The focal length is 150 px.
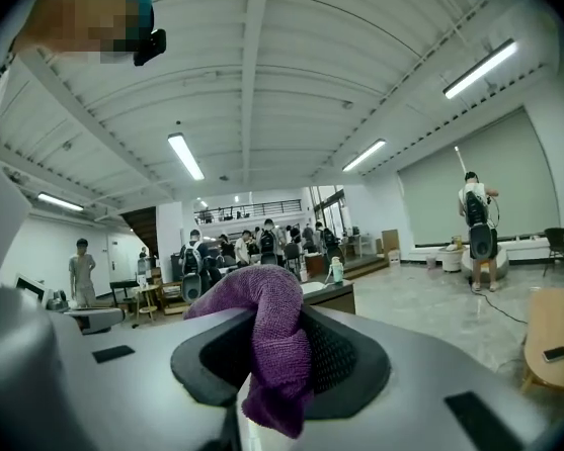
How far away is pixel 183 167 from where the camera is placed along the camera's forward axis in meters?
2.52

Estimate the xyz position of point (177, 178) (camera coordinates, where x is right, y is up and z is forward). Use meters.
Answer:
(-2.203, 1.016, 2.812)

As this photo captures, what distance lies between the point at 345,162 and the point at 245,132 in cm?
242.5

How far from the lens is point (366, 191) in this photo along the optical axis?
465.5 centimetres

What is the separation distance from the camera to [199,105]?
4.521ft

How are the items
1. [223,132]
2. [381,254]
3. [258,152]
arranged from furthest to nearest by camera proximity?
1. [381,254]
2. [258,152]
3. [223,132]

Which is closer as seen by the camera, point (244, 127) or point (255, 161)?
point (244, 127)

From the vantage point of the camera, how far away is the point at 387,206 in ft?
13.06

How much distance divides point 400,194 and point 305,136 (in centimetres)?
308.4

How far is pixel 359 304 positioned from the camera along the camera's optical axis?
213.0 centimetres

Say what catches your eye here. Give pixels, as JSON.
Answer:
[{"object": "cloth", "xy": [271, 346]}]

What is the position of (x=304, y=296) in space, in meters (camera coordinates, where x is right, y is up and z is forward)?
(0.167, -0.531, 1.068)

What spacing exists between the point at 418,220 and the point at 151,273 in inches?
287.16

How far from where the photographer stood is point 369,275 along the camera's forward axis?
3.42m

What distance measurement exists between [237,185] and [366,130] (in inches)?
116.66

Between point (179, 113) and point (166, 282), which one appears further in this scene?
point (166, 282)

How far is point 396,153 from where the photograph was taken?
3229 mm

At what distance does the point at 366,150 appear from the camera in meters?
2.46
